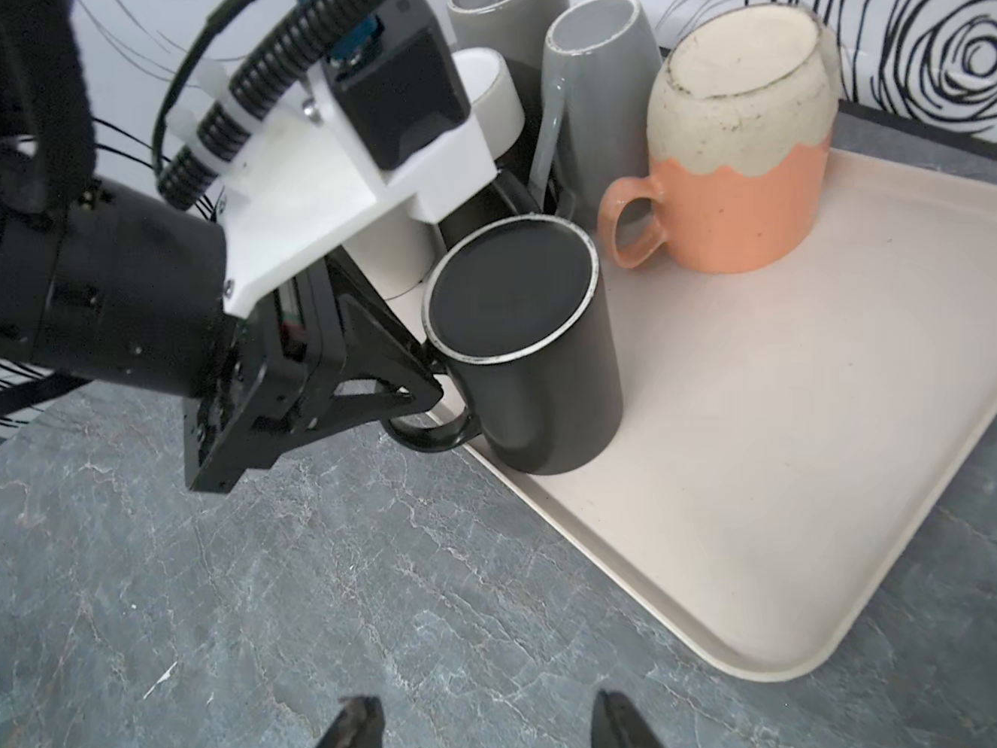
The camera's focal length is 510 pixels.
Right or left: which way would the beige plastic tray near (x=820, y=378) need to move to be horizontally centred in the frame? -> left
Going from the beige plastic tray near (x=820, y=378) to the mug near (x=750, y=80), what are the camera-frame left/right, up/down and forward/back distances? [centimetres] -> 4.7 centimetres to the left, 12.5 centimetres up and 2.3 centimetres back
